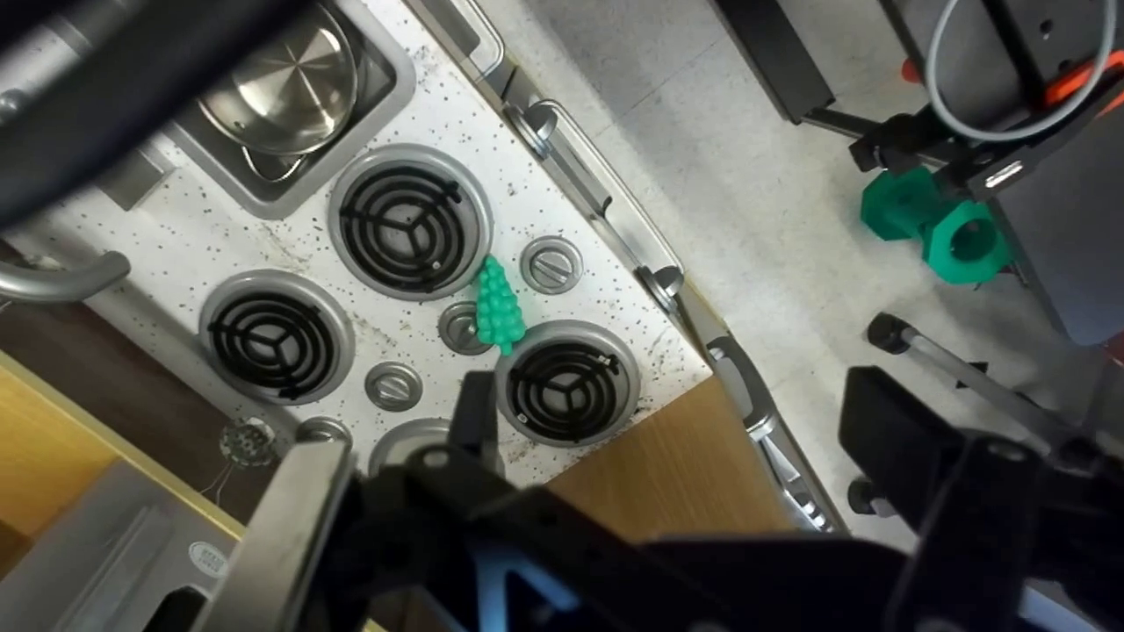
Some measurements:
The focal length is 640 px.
- true width of the burner seen at <407, 218>: 13.1 cm
- the burner seen at <407, 218> camera distance: 52.6 cm
